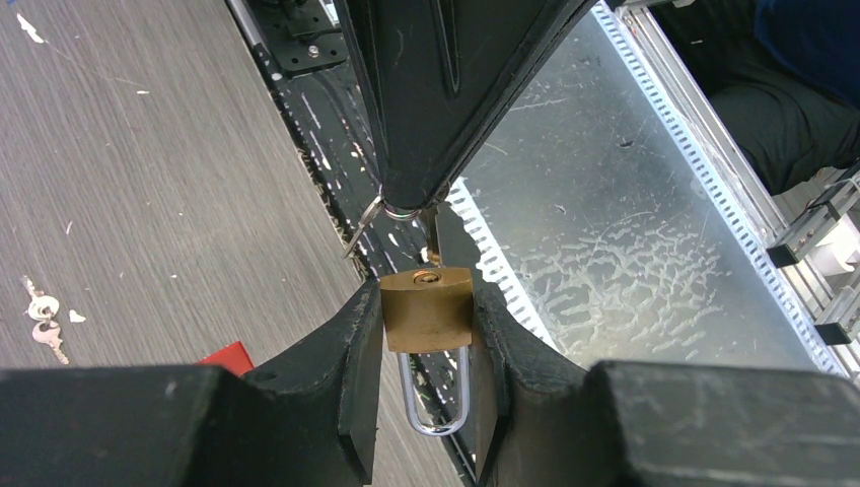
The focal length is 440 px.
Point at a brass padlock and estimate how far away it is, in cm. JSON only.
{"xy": [428, 299], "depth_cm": 13.5}
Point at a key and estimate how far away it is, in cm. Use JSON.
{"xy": [46, 330], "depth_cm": 28.4}
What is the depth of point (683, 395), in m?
0.033
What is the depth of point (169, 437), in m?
0.034
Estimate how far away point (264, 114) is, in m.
0.387
